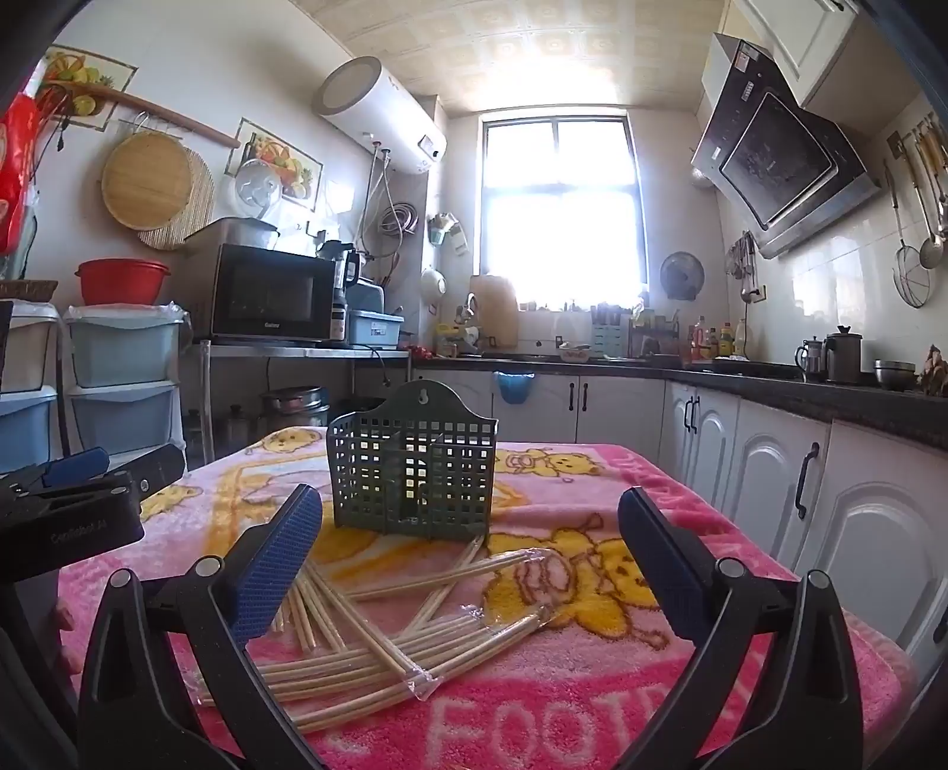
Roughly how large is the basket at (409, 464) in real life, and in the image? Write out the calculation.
Actual size ≈ 17.3 cm
Edges: (404, 534), (416, 381)
Apparent size = √((416 − 404)² + (534 − 381)²) = 153 px
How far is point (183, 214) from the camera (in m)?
0.838
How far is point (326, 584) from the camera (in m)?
0.255
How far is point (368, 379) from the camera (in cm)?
194.3
